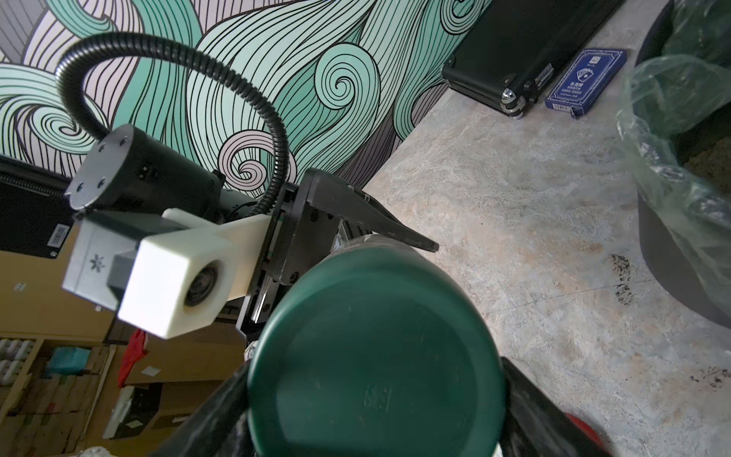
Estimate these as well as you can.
- Looking at this photo, what's the depth of the surface at <650, 410>? Write numbers in words.
- Two hundred sixty millimetres
- Looking at this photo, what's the depth of the surface at <290, 242>? Write numbers in words.
- One hundred fifty-five millimetres
- Looking at this photo, what's the depth of the surface at <668, 298>? Write numbers in words.
- Two hundred seventy-seven millimetres
